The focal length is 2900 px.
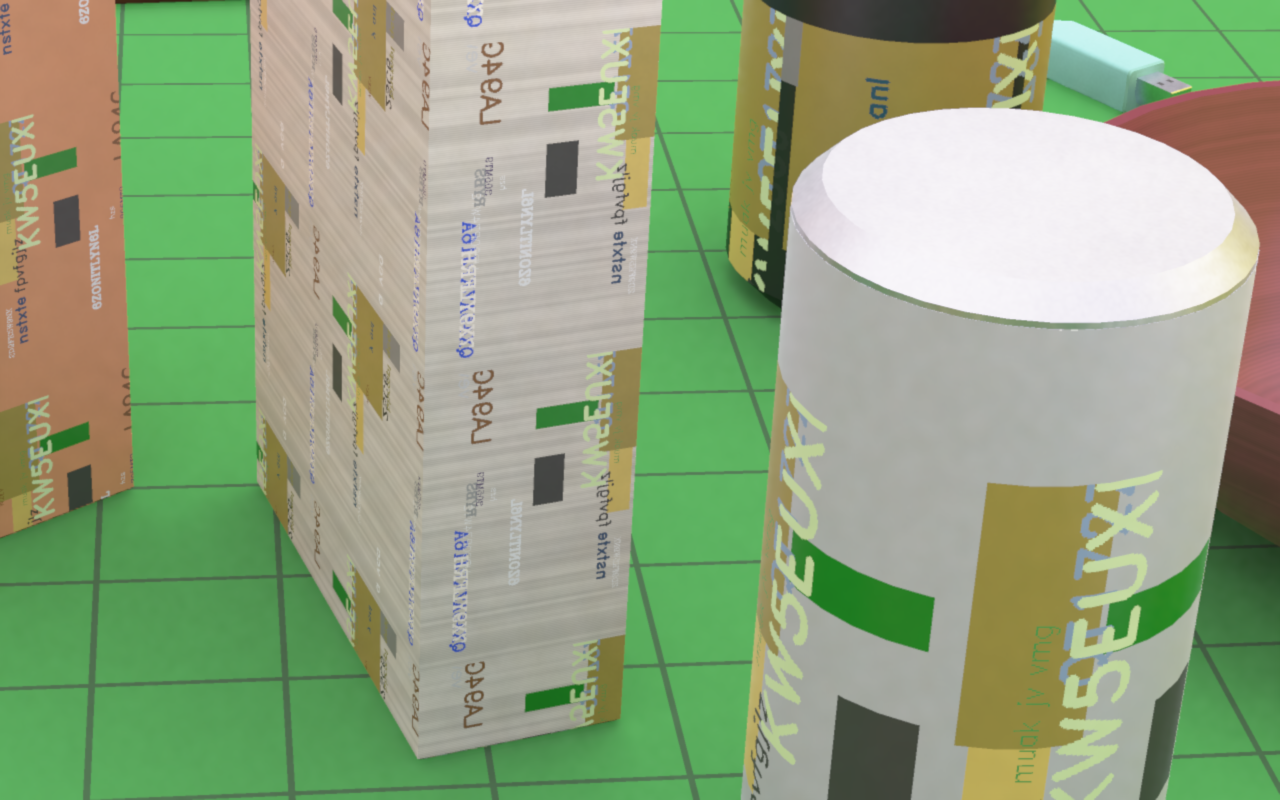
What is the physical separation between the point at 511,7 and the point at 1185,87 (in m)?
0.352

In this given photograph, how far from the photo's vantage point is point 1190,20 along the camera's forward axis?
0.811 metres

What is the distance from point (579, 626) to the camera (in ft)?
1.599

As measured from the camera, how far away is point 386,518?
1.586 feet

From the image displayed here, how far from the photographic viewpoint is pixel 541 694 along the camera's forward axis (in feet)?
1.611

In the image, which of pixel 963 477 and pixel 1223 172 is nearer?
pixel 963 477

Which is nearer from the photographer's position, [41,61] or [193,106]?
[41,61]

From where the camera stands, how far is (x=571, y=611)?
19.10 inches

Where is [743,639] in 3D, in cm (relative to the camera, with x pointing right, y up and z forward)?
(1.9, -4.3, 52.6)

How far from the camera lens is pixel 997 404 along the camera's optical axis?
0.388 metres

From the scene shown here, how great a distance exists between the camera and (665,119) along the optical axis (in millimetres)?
731

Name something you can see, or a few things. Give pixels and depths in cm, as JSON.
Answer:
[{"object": "plug", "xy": [1108, 69], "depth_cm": 74.9}]

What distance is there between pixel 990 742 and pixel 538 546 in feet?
0.309

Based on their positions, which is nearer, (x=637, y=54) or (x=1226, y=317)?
(x=1226, y=317)

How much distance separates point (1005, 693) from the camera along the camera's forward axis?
41.0cm

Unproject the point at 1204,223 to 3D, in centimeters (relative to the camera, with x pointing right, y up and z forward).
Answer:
(7.8, 2.4, 40.2)

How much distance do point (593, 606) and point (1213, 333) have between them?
0.133 metres

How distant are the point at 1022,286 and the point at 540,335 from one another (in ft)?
0.325
